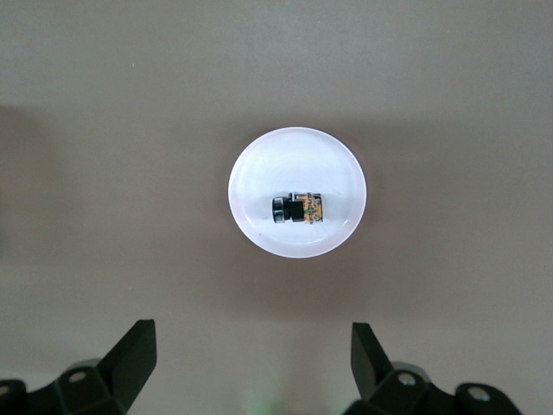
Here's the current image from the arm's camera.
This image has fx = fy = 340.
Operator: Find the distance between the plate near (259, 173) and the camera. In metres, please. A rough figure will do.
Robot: Approx. 0.46 metres
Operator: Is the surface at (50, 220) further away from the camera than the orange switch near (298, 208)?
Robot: Yes
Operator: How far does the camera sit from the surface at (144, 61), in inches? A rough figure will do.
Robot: Approx. 17 inches
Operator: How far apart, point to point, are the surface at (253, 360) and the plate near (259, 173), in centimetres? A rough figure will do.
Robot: Approx. 34 centimetres
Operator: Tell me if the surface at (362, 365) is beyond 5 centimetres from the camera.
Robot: Yes
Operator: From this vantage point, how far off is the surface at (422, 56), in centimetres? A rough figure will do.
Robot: Approx. 39 centimetres
